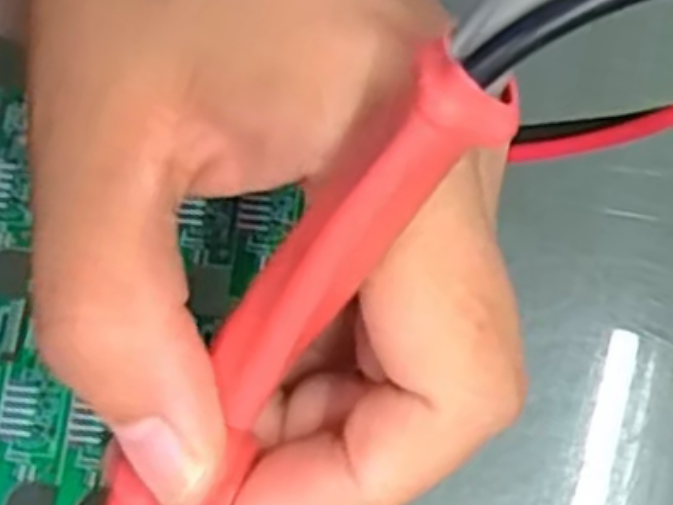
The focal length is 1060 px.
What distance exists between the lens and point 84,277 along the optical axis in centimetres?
14.2

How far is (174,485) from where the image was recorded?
0.149 metres

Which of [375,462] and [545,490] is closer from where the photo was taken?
[375,462]

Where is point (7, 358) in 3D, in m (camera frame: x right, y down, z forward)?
(-0.062, 0.020, 0.206)

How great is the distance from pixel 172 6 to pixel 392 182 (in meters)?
0.048

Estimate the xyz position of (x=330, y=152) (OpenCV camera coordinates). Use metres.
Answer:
(-0.001, -0.013, 0.138)

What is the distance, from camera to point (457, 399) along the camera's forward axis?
14.0 cm

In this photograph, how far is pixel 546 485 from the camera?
224 mm

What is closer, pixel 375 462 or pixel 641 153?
pixel 375 462

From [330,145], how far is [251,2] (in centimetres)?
2.5

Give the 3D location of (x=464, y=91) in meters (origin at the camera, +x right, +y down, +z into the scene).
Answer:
(0.014, -0.017, 0.112)

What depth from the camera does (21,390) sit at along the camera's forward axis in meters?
0.204

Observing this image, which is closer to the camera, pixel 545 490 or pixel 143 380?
pixel 143 380

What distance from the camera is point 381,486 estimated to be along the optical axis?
14.7 cm

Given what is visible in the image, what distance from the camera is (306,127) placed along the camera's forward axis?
140mm

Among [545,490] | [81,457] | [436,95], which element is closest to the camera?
[436,95]

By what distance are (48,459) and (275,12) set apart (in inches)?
3.97

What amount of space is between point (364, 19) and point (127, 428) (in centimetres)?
6.4

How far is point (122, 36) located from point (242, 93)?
0.020 m

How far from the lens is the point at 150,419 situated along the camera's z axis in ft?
0.480

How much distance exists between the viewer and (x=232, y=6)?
0.147 m

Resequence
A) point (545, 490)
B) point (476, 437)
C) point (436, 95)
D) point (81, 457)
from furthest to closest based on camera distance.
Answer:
1. point (545, 490)
2. point (81, 457)
3. point (476, 437)
4. point (436, 95)
